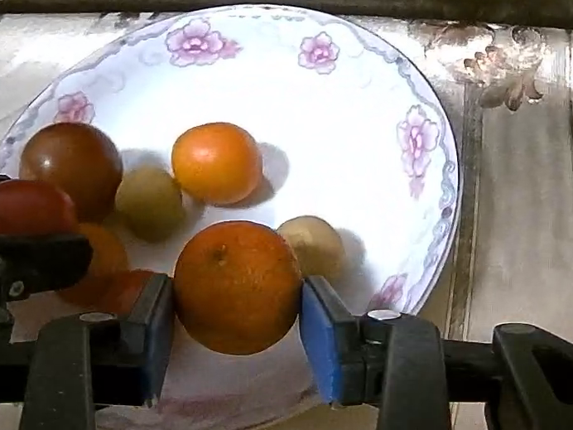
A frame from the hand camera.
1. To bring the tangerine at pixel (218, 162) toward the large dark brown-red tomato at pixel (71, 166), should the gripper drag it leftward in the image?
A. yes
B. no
A
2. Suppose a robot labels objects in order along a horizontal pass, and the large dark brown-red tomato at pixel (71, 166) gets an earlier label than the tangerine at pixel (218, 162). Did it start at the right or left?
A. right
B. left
B
